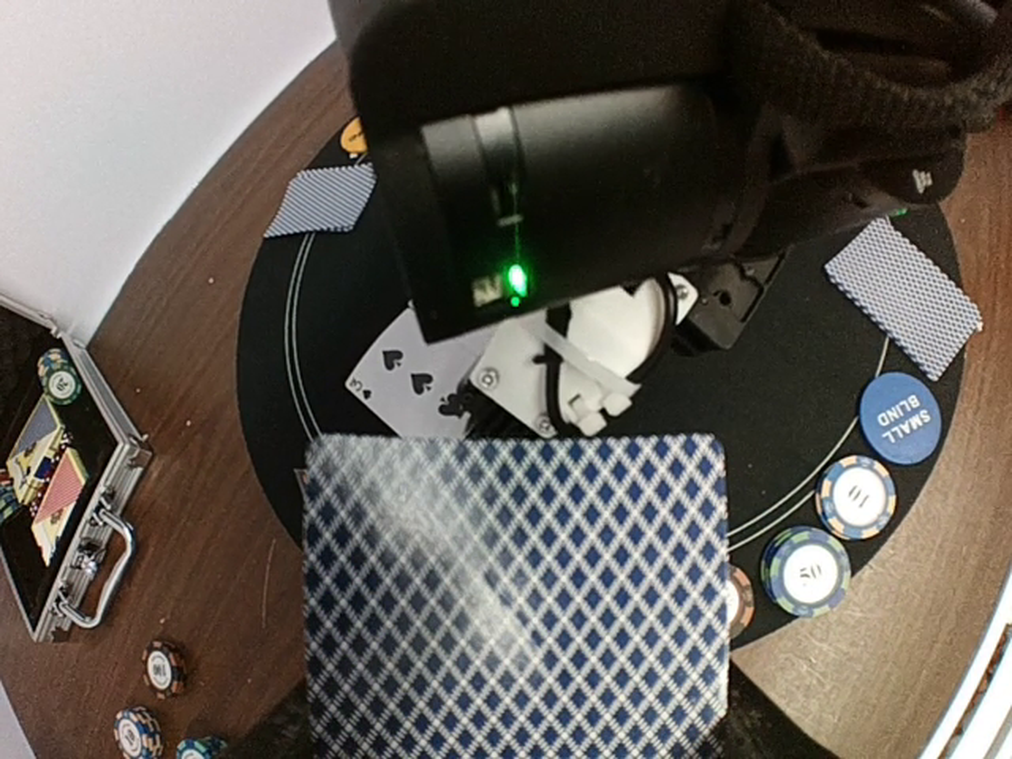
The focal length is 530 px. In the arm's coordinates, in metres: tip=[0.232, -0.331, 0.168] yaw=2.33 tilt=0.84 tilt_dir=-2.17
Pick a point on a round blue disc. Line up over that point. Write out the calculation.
Round blue disc: pixel (902, 415)
Spot straight below the gripper: (525, 671)
Offset right in the image ≈ 0.161 m
Offset up in the image ≈ 0.090 m
Image right, in the arm's axes = (cos(yaw), sin(yaw)) = (cos(2.33), sin(2.33)) = (-0.688, 0.725)
Image up, in the arm's axes = (-sin(yaw), cos(yaw)) = (-0.725, -0.688)
Move = offset right × image right + offset up × image up = 0.161 × (-0.688, 0.725) + 0.090 × (-0.725, -0.688) = (-0.176, 0.055) m
Target = tip + move = (0.232, -0.331) + (-0.176, 0.055) = (0.056, -0.276) m
Length of the move = √((-0.176)² + 0.055²) = 0.184 m
Lined up before moving (within 0.02 m)? 0.184 ≥ 0.02, so no
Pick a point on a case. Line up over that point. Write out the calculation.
Case: pixel (79, 457)
Spot straight below the gripper: (525, 671)
Offset right in the image ≈ -0.406 m
Offset up in the image ≈ 0.092 m
Image right, in the arm's axes = (cos(yaw), sin(yaw)) = (cos(2.33), sin(2.33)) = (-0.688, 0.725)
Image up, in the arm's axes = (-sin(yaw), cos(yaw)) = (-0.725, -0.688)
Move = offset right × image right + offset up × image up = -0.406 × (-0.688, 0.725) + 0.092 × (-0.725, -0.688) = (0.213, -0.358) m
Target = tip + move = (0.232, -0.331) + (0.213, -0.358) = (0.445, -0.689) m
Length of the move = √(0.213² + (-0.358)²) = 0.417 m
Lined up before moving (within 0.02 m)? 0.417 ≥ 0.02, so no
